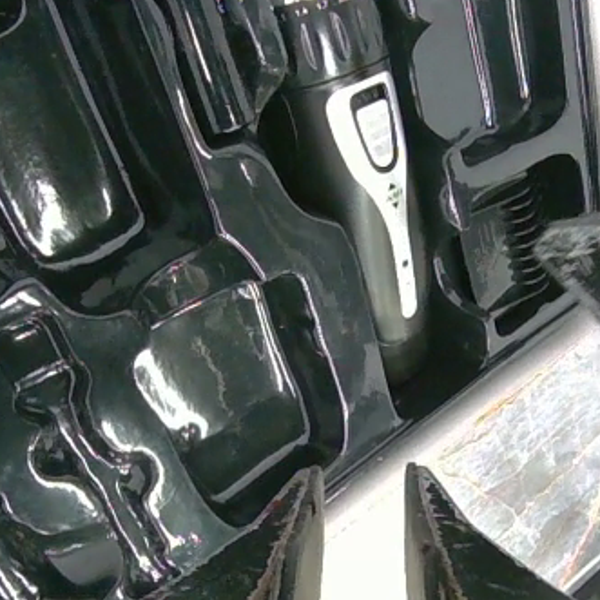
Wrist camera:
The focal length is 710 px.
The forward offset of the black-and-silver electric clipper from the gripper's fingertips along the tool axis is ninety-four millimetres.
